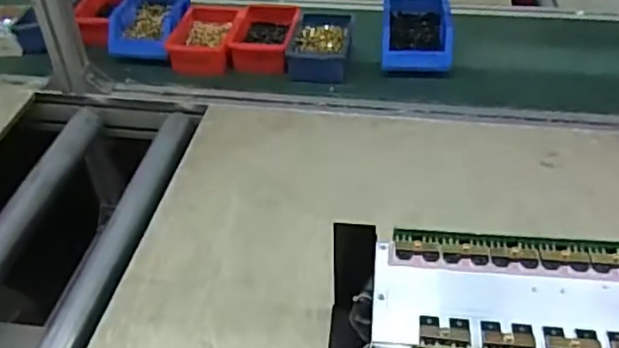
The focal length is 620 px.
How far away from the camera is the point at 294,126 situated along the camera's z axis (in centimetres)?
86.5

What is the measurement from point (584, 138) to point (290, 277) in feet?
1.477

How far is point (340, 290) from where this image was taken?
0.604 m

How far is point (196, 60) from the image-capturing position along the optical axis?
0.985 metres

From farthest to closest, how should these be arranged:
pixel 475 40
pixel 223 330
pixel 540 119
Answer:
1. pixel 475 40
2. pixel 540 119
3. pixel 223 330

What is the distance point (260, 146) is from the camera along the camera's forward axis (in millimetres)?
829

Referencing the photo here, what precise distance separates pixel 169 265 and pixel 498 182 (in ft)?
1.369

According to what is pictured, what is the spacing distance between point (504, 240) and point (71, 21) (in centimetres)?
69.8

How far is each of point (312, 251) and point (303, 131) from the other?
214mm

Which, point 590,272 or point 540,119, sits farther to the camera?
point 540,119

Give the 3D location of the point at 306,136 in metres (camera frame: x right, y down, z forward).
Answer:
(-0.005, -0.051, 0.846)

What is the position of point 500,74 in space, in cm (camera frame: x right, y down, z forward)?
(29.0, -15.1, 94.9)

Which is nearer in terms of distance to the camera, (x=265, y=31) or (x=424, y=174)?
(x=424, y=174)

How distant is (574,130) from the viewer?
0.849 m

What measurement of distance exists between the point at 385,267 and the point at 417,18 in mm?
612

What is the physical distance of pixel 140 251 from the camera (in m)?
0.704

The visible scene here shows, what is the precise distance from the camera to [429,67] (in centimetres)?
95.1

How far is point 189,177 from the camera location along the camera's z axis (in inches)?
31.01

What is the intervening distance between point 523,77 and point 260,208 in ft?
1.520

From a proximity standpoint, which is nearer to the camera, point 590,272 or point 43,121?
point 590,272

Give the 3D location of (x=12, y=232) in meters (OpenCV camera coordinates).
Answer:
(-0.372, 0.073, 0.758)

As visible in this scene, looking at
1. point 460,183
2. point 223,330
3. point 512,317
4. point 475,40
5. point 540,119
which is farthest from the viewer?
point 475,40

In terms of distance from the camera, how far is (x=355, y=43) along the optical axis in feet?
3.300
